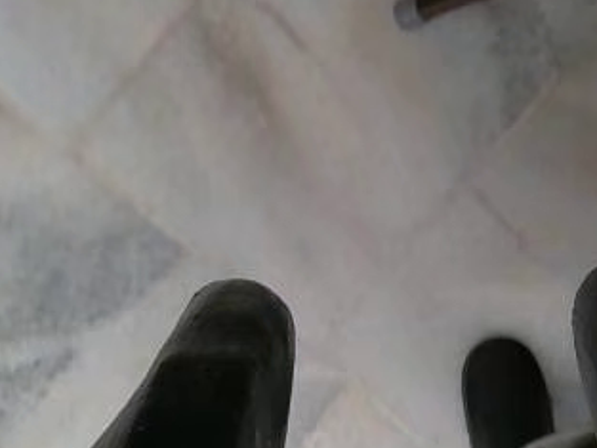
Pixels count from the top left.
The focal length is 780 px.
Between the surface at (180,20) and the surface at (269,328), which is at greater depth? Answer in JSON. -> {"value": "surface at (180,20)"}
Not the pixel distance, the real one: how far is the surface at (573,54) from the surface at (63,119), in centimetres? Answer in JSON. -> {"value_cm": 43.9}
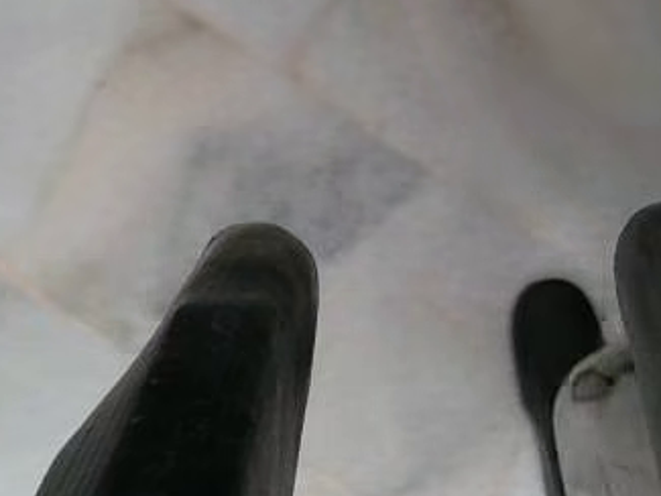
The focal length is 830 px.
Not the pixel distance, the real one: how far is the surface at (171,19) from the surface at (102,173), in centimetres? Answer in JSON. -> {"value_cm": 13.3}
